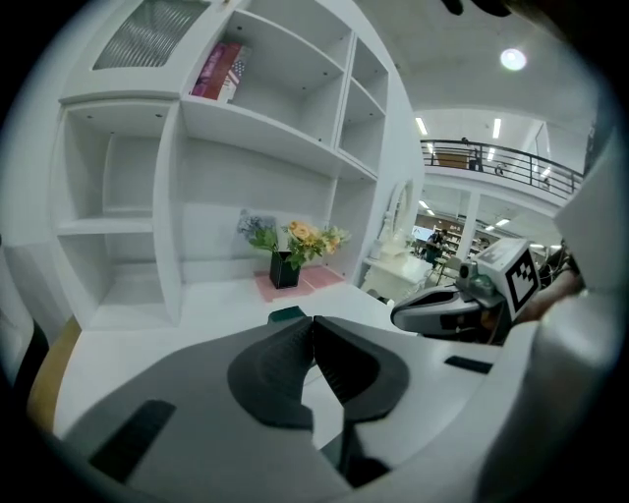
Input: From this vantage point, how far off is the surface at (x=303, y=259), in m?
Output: It's about 0.465 meters away.
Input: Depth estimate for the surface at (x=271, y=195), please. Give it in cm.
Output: Roughly 58.2 centimeters from the viewpoint.
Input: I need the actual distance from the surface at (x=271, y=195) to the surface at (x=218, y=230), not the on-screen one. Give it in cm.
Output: Around 25.2 centimeters.
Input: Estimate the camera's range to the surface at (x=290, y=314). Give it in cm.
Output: Somewhere near 33.2 centimeters.
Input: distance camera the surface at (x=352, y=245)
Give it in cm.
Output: About 71.2 centimeters from the camera.
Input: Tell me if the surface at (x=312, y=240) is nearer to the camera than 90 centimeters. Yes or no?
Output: yes
